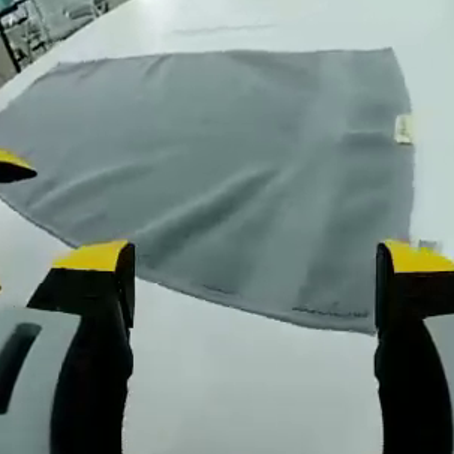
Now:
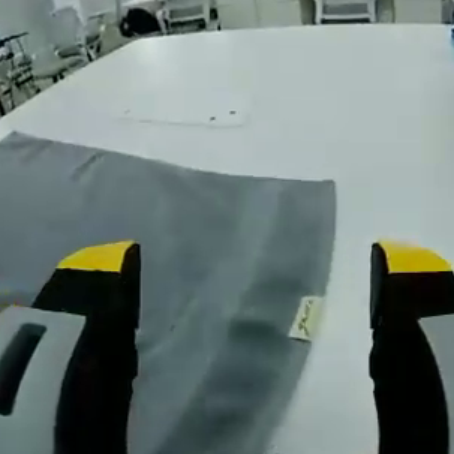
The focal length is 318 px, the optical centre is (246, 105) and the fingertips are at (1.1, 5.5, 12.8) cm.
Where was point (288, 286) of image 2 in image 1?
[383, 108]
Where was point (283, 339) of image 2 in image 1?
[393, 144]
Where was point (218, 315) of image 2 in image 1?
[330, 137]
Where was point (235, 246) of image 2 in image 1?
[326, 92]
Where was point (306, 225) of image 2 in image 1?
[379, 75]
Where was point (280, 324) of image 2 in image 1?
[387, 133]
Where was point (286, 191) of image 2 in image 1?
[354, 57]
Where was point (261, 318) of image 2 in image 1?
[369, 131]
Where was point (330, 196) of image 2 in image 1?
[392, 58]
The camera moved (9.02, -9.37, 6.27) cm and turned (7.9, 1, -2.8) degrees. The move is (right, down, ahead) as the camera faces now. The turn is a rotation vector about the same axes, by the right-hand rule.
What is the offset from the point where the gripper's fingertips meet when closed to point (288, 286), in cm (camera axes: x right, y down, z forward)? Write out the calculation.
Match in image 1: (383, 108)
Lens distortion: too large to triangulate
Depth by eye ≈ 22.6 cm
Right of the camera ≈ 3.4 cm
Down from the camera ≈ 14.8 cm
From the fingertips = (right, down, depth) − fingertips = (3.4, 14.8, 22.6) − (1.1, 5.5, 12.8) = (2.3, 9.3, 9.8) cm
Between the fingers? no
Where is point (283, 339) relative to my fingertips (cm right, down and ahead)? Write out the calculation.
Match in image 1: (393, 144)
Lens distortion: too large to triangulate
Depth by eye ≈ 18.3 cm
Right of the camera ≈ 2.7 cm
Down from the camera ≈ 17.0 cm
From the fingertips = (right, down, depth) − fingertips = (2.7, 17.0, 18.3) − (1.1, 5.5, 12.8) = (1.6, 11.5, 5.5) cm
Between the fingers? no
